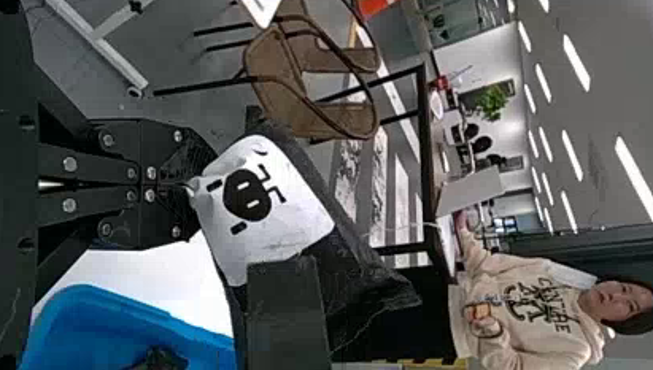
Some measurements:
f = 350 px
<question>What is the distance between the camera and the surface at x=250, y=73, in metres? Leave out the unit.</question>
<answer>1.293</answer>
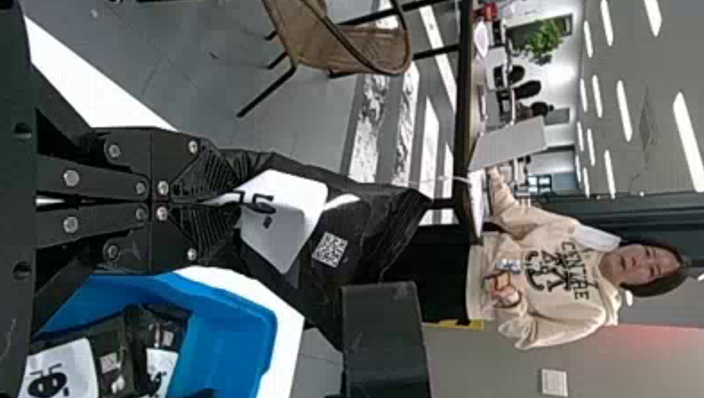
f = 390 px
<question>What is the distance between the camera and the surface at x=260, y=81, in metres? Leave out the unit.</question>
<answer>1.860</answer>
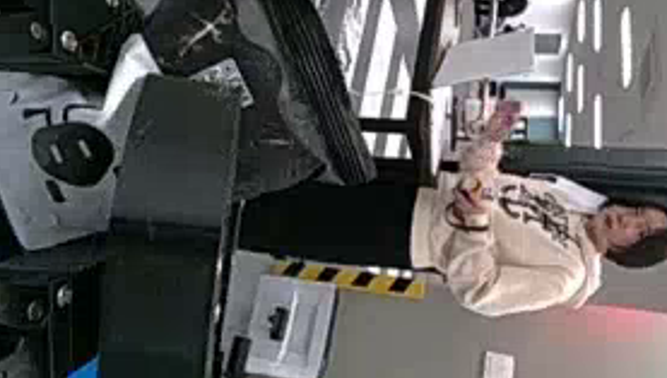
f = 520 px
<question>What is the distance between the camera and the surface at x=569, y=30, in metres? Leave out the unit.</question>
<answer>9.710</answer>
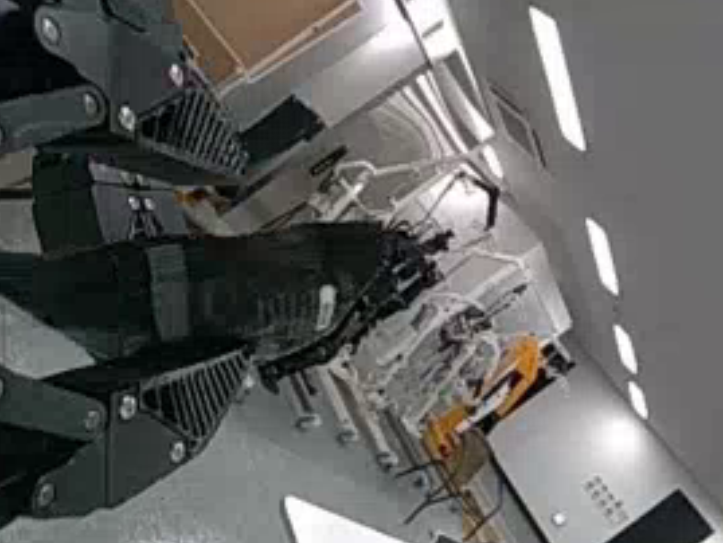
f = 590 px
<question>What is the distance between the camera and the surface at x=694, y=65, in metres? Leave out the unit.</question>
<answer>2.628</answer>
